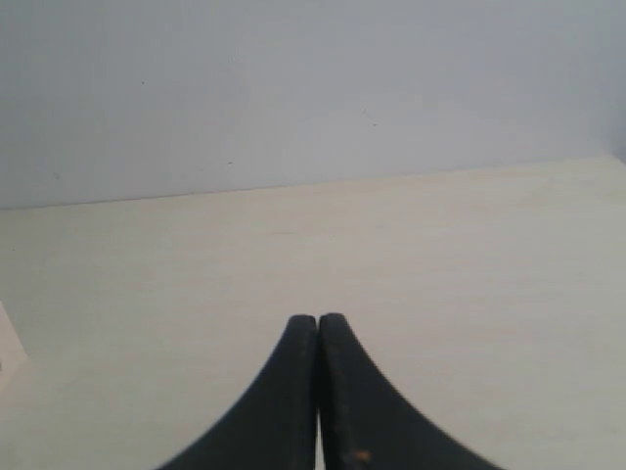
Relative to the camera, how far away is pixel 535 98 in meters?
0.656

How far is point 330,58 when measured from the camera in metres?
0.631

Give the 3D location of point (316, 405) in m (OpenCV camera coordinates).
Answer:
(0.001, 0.039, 0.100)

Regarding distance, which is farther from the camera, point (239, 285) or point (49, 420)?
point (239, 285)

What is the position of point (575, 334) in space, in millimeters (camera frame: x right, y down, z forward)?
(215, 96, 397)

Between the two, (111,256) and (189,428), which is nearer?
(189,428)

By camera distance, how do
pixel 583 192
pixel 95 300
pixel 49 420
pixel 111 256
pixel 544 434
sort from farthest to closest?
pixel 583 192 > pixel 111 256 > pixel 95 300 > pixel 49 420 > pixel 544 434

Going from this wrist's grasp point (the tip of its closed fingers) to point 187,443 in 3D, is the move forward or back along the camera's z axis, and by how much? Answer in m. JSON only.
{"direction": "forward", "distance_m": 0.214}

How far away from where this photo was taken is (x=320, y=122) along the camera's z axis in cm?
67.1

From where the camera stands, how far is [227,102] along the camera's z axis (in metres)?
0.658

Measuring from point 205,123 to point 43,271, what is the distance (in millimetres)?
276

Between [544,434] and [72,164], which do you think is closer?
[544,434]

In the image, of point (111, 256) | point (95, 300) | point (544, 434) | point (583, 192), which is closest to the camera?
point (544, 434)

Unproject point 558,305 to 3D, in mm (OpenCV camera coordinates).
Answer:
(218, 78, 430)

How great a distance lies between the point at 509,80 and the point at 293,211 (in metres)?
0.334

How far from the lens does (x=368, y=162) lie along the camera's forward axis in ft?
2.290

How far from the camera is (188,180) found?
27.97 inches

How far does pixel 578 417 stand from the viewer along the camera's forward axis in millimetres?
329

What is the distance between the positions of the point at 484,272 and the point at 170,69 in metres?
0.463

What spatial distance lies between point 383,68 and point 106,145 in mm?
400

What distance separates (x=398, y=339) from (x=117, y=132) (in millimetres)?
489

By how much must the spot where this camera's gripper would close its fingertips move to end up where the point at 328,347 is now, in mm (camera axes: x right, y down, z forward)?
(2, -7, -22)

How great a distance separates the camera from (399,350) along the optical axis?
15.56 inches

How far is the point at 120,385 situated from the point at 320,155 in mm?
414

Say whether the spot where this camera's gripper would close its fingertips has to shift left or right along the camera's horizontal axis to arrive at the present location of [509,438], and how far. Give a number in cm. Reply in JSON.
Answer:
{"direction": "right", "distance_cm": 12.8}

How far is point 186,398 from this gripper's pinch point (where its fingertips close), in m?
0.285

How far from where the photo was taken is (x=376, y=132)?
0.678 meters
